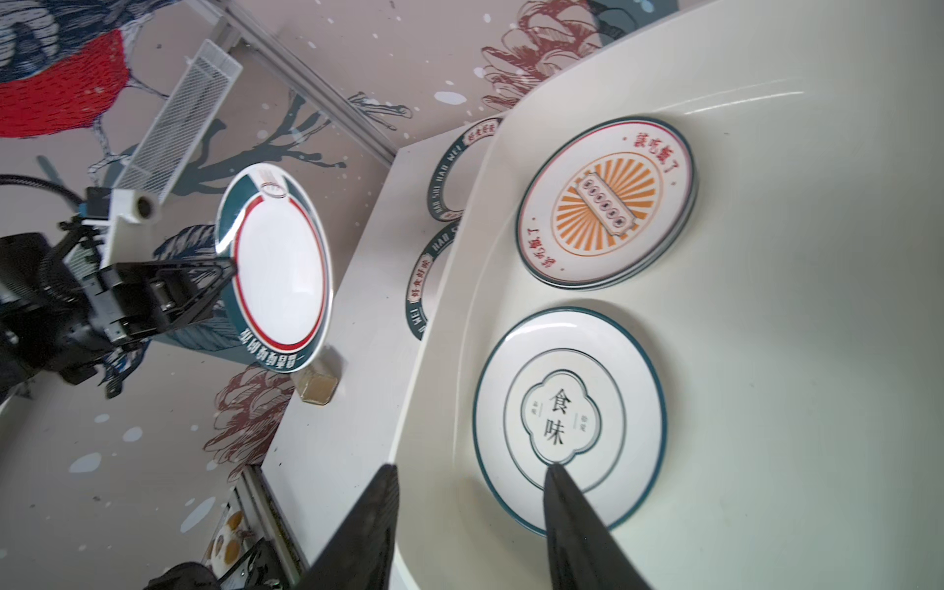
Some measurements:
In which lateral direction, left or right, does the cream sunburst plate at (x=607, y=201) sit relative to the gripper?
right
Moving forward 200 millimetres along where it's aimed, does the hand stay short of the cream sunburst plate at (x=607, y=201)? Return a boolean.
True
